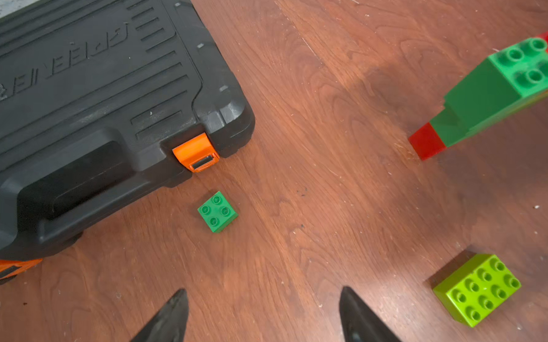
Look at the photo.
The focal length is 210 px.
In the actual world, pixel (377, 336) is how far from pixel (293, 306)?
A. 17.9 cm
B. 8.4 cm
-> A. 17.9 cm
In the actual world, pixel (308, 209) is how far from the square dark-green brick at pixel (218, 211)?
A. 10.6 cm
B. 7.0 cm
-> A. 10.6 cm
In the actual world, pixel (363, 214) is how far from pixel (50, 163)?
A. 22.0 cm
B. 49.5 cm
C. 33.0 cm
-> C. 33.0 cm
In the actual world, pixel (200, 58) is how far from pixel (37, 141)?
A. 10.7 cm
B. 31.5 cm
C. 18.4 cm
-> C. 18.4 cm
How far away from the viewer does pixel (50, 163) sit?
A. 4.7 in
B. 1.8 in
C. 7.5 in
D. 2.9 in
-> C. 7.5 in
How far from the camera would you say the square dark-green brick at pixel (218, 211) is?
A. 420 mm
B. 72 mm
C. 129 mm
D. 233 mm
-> D. 233 mm
